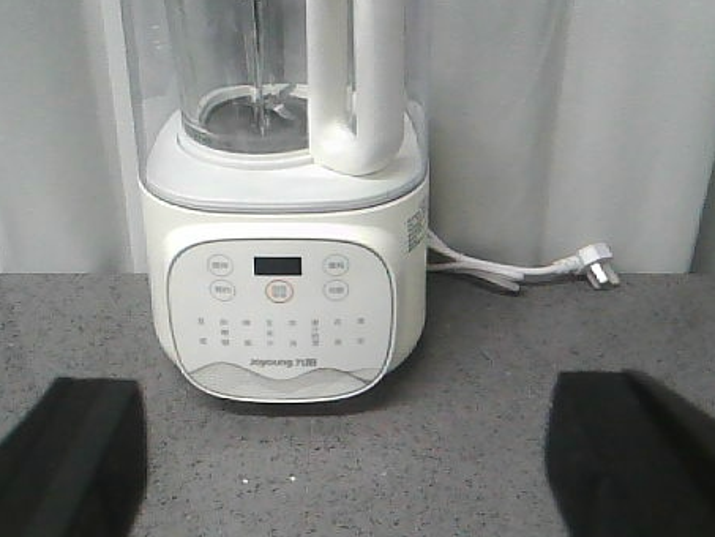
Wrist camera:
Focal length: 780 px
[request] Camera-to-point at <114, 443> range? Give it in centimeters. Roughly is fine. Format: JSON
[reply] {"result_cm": 9}
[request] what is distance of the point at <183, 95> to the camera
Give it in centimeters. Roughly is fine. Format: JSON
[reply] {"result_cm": 55}
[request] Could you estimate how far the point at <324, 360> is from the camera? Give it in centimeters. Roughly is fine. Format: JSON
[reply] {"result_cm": 53}
